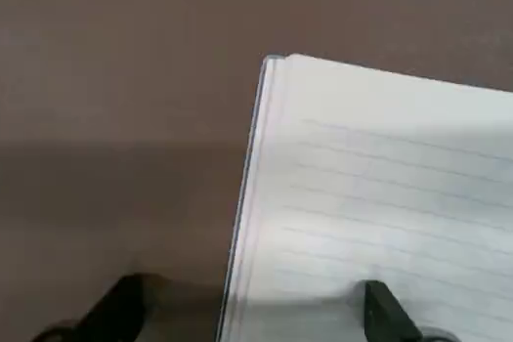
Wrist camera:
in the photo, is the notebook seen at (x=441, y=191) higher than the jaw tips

yes

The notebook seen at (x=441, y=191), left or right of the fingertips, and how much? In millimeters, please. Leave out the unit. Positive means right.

67

